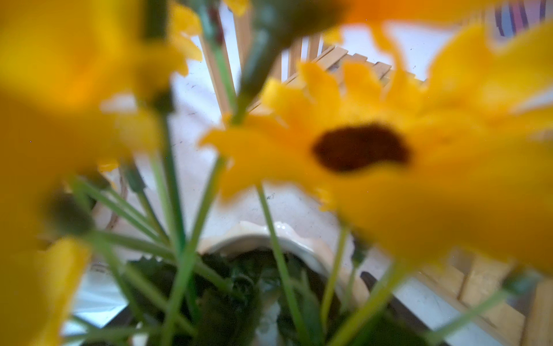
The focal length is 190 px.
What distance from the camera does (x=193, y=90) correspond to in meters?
0.284

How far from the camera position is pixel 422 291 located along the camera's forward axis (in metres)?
0.138

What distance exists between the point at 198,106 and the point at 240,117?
0.229 m

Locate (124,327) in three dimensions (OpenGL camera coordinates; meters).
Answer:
(-0.045, -0.046, -0.061)

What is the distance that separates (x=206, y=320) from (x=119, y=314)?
0.029 m

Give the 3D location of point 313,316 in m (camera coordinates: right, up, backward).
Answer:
(0.016, -0.047, -0.068)

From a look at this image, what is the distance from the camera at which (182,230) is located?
0.239ft

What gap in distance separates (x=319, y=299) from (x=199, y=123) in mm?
225

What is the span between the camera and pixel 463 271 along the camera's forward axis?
0.440 feet

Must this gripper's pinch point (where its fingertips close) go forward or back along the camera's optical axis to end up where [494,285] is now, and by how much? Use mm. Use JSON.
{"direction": "forward", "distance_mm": 33}

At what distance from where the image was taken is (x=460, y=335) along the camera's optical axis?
12.6 centimetres

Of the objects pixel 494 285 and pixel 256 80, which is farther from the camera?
pixel 494 285

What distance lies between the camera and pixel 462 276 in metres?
0.132

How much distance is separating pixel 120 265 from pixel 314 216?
143mm

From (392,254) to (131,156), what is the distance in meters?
0.070

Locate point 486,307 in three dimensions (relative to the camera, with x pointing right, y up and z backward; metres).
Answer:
(0.135, -0.078, -0.119)

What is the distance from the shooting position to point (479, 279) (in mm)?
130

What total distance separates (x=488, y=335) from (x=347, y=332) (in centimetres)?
14.2

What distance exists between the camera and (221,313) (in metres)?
0.067

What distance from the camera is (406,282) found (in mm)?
141

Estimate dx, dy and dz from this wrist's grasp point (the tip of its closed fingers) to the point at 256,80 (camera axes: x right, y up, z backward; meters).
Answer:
(-0.004, 0.076, 0.037)
